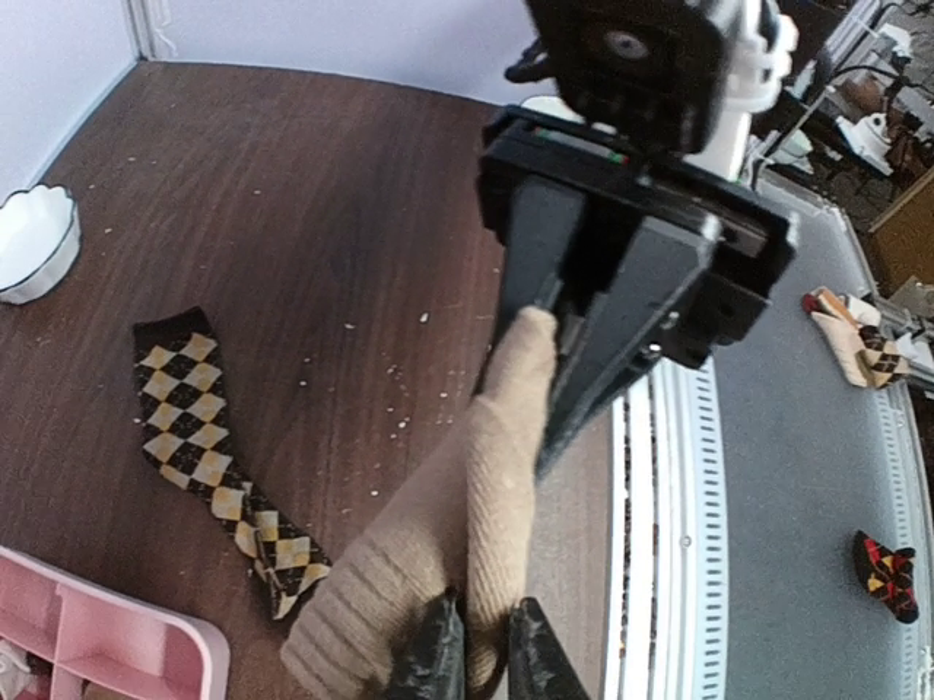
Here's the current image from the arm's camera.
Query: After the wrist spins the camera half a turn around its viewing axis, where would the bundled tan sock at x=456, y=528 be relative to the argyle sock at x=180, y=372: right or left?
a. left
b. right
Result: a.
Query: In this frame rotated by 180 degrees, is the argyle sock at x=180, y=372 to the right or left of the bundled tan sock at x=456, y=528?
a. left
b. right
Result: b.
Query: To bring the camera into contact with one of the bundled tan sock at x=456, y=528 or the argyle sock at x=180, y=372, which needs less travel?
a. the argyle sock
b. the bundled tan sock
Result: b.
